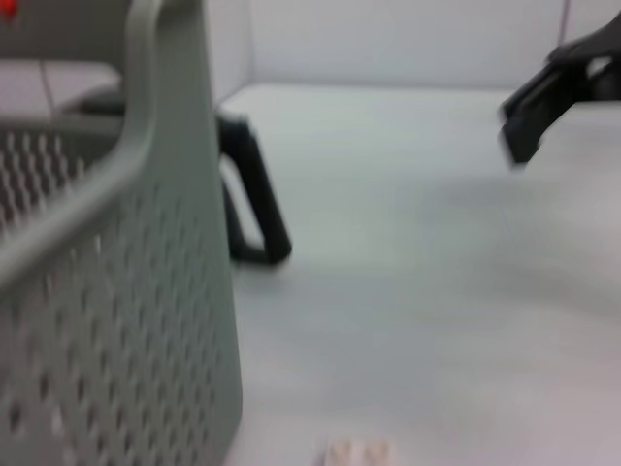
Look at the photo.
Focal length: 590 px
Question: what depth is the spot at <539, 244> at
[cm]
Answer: roughly 40.7 centimetres

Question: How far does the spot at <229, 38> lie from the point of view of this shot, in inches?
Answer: roughly 29.4 inches

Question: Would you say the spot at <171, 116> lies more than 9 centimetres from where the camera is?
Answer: yes

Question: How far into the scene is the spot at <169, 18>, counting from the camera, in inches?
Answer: roughly 6.7 inches

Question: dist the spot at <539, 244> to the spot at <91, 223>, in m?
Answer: roughly 0.333 metres

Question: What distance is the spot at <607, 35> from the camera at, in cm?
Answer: roughly 29.6 centimetres

